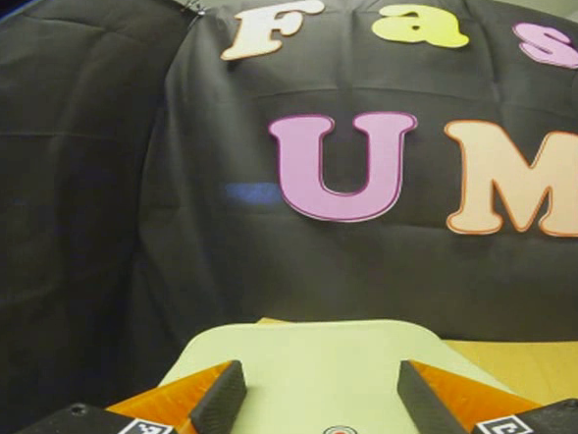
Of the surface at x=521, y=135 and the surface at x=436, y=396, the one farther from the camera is the surface at x=521, y=135.
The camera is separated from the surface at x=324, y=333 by 23.3 centimetres.
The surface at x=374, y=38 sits 58.9 centimetres from the camera.
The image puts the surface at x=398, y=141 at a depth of 57.6 centimetres.
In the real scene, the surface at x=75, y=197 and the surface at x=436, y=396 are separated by 71.5 centimetres, point to point.
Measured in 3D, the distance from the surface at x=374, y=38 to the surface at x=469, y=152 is 37.1 centimetres.
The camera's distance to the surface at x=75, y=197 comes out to 55.7 centimetres.
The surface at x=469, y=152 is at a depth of 52.4 centimetres.
